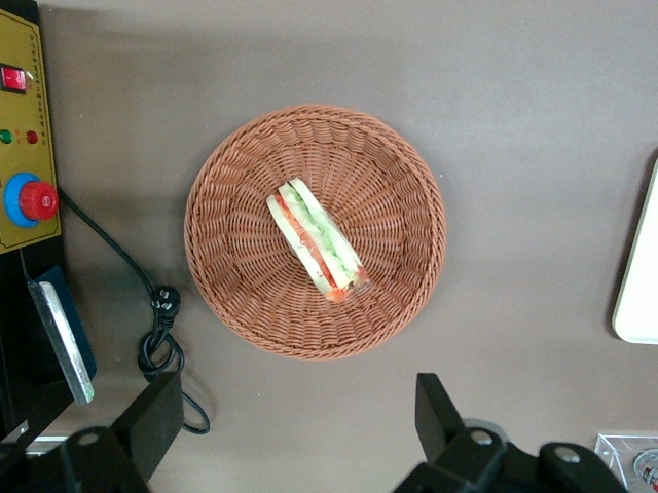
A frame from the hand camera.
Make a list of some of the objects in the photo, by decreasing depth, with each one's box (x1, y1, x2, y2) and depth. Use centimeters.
- brown wicker basket: [185, 105, 445, 359]; 47.5 cm
- wrapped sandwich: [267, 179, 368, 303]; 42.8 cm
- yellow control box: [0, 10, 61, 255]; 41.7 cm

